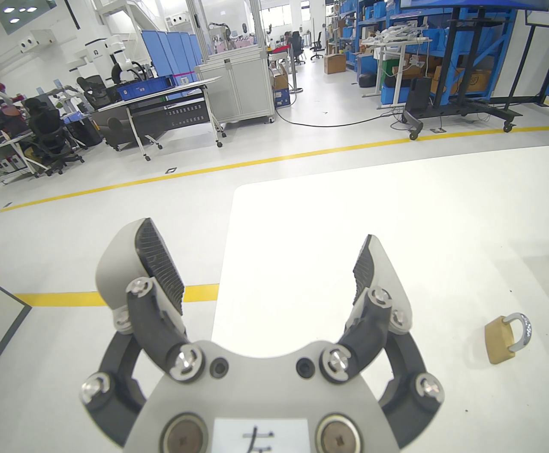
The surface at (267,14) or the surface at (197,90), farther from camera?
the surface at (267,14)
What's the length of the vector from the surface at (197,90) to the surface at (138,83) (feet)?
2.3 feet
Given the surface at (306,231) and the surface at (160,58), return the one closer to the camera.
the surface at (306,231)
whats closer to the camera the surface at (210,212) or the surface at (257,134)
the surface at (210,212)
Roughly how far is the surface at (160,58) from the surface at (257,134) in the actual scene (feet)?
15.2 feet
